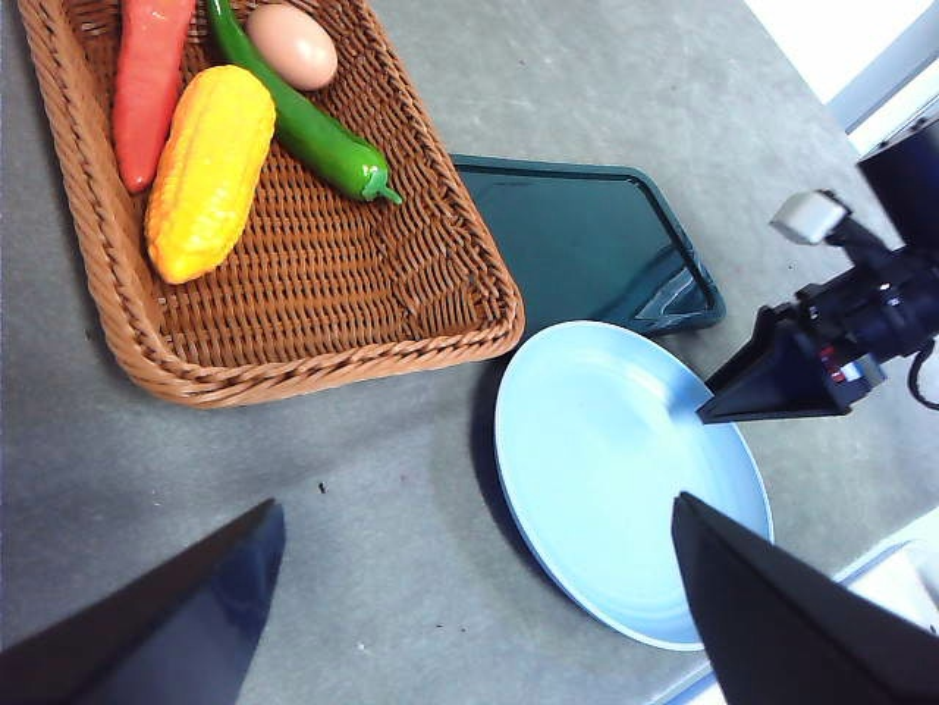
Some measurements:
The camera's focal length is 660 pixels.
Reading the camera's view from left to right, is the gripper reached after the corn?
yes
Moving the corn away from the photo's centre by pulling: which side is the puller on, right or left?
left
